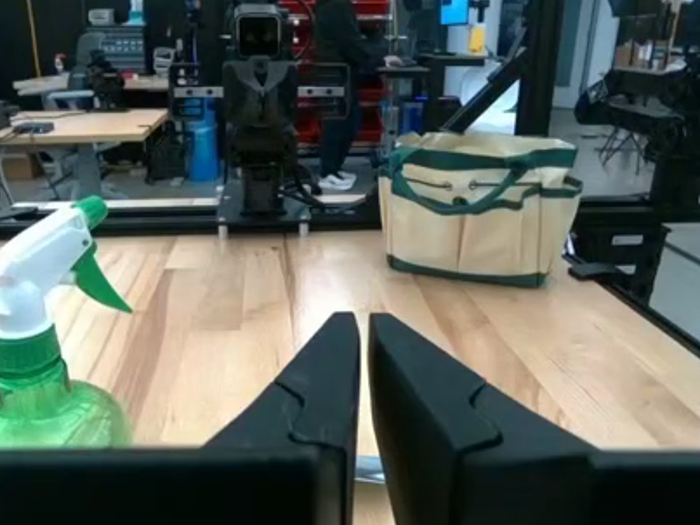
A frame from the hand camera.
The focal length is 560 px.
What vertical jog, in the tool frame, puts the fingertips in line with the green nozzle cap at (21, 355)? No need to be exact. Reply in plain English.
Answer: For the arm to point straight at the green nozzle cap at (21, 355), its up/down shift in the gripper frame is 8 centimetres down.
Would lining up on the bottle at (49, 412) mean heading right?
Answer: nope
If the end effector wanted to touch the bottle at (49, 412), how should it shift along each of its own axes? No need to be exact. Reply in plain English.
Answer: The hand-frame displacement from the fingertips to the bottle at (49, 412) is 13 centimetres left, 11 centimetres down and 12 centimetres forward.
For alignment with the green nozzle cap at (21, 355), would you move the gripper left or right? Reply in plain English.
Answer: To grasp the green nozzle cap at (21, 355), the jaws have to slide left.
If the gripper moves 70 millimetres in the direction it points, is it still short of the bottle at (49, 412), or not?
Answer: yep
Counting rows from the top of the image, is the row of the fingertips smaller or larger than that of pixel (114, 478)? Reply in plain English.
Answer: The row number is smaller for the fingertips.
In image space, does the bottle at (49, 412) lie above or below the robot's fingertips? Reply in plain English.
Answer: The bottle at (49, 412) appears below the robot's fingertips in the camera image.
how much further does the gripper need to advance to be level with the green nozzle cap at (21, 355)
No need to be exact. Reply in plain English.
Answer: Measured along the approach axis, the fingertips are short of the green nozzle cap at (21, 355) by 13 centimetres.
